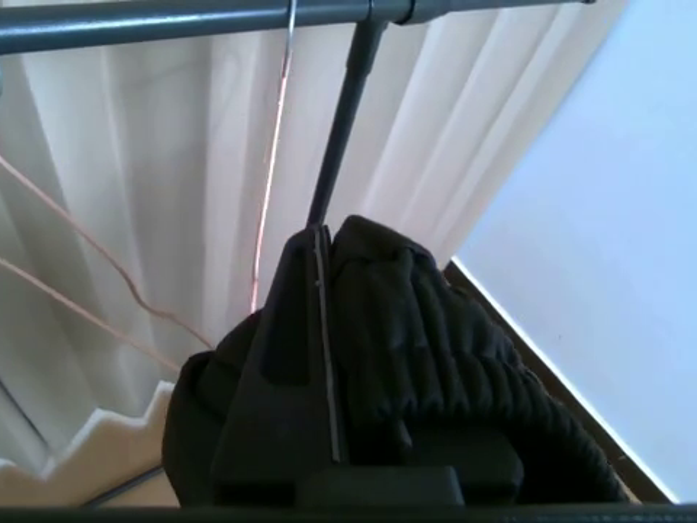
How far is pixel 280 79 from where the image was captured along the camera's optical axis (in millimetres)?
719

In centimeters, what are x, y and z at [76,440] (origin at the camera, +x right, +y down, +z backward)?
(-69.7, 46.0, -114.6)

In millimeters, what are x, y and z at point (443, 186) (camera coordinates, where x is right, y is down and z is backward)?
(251, -201, -1305)

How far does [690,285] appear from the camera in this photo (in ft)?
3.990

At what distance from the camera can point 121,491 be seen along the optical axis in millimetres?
1108

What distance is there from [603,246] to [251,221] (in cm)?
96.0

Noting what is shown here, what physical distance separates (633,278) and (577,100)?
1.586 feet

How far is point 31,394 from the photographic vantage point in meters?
0.873

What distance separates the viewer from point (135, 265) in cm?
84.8

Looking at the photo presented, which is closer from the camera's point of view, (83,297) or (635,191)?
(83,297)

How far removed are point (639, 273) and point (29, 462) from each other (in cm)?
156.9

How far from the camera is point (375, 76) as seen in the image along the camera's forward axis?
2.732ft

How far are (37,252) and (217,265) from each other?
0.356 metres

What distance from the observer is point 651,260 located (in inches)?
49.70

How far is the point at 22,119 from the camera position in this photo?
0.519 metres

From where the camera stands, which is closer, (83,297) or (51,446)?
(83,297)

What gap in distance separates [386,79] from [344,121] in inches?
17.63

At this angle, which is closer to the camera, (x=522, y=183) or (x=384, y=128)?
(x=384, y=128)

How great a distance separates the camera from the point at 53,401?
95.5 cm

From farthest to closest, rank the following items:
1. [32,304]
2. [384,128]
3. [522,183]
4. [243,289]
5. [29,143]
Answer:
1. [522,183]
2. [243,289]
3. [384,128]
4. [32,304]
5. [29,143]

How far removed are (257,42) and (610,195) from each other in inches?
40.60

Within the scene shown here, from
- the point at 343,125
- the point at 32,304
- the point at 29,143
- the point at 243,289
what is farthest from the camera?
the point at 243,289

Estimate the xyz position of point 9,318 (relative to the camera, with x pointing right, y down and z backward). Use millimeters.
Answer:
(-557, 94, -725)
